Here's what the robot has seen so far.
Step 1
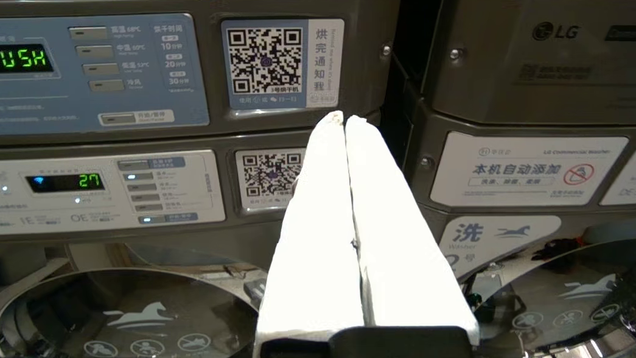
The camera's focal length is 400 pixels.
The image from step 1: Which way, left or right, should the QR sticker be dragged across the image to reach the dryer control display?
left
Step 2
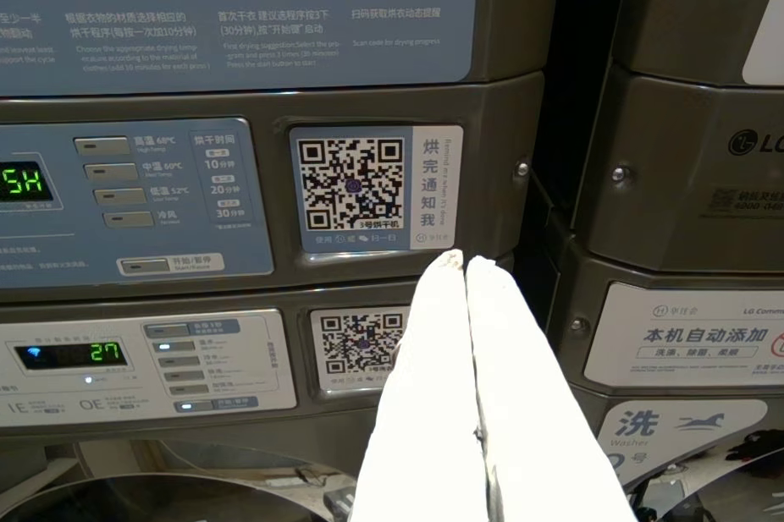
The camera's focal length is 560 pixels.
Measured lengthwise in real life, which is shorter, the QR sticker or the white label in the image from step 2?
QR sticker
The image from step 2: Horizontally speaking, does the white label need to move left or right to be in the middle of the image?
left
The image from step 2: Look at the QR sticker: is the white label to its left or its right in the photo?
right
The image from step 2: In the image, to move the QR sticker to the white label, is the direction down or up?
down
